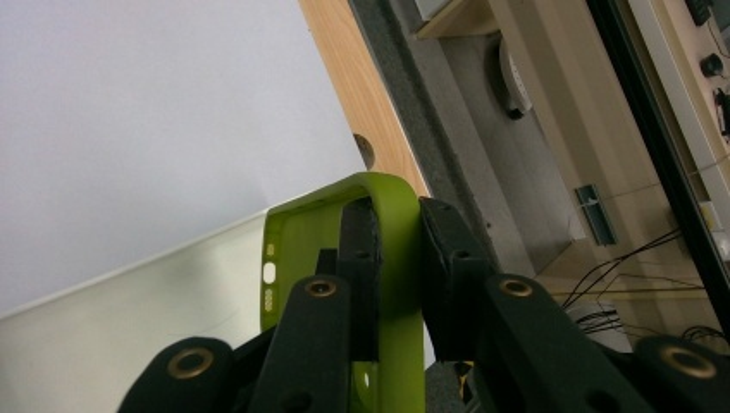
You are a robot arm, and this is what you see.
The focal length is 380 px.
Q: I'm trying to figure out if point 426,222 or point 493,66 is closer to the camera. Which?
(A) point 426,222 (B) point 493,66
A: A
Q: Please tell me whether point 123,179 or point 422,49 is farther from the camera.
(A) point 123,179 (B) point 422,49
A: B
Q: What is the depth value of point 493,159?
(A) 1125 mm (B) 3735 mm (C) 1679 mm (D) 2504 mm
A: C
